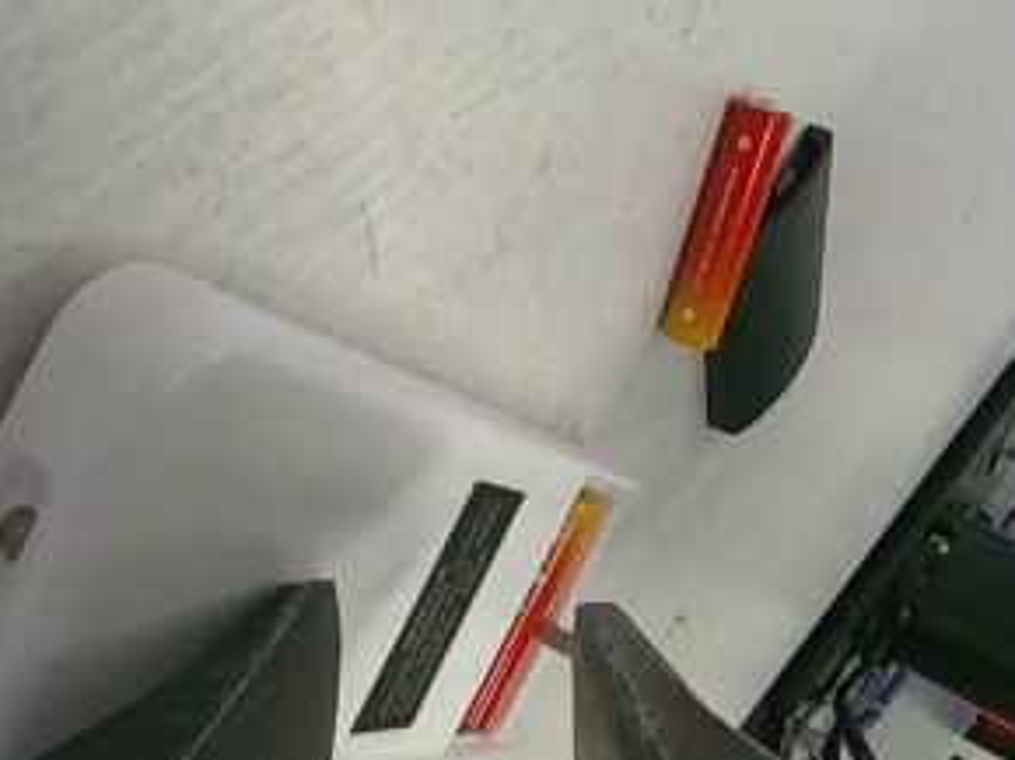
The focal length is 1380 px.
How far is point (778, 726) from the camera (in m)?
0.457
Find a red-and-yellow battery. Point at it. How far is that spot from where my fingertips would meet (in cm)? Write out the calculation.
Where the fingertips would meet: at (447, 622), depth ≈ 14.9 cm
Red-and-yellow battery: at (747, 159), depth ≈ 22.9 cm
Forward = object depth - fingertip depth = 22.9 - 14.9 = 8.0 cm
Right of the fingertips ≈ 4.7 cm
Down from the fingertips ≈ -6.8 cm
Total distance = sqrt(forward^2 + right^2 + down^2) = sqrt(8.0^2 + 4.7^2 + (-6.8)^2) = 11.5 cm
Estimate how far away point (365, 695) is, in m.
0.178
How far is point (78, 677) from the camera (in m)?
0.133
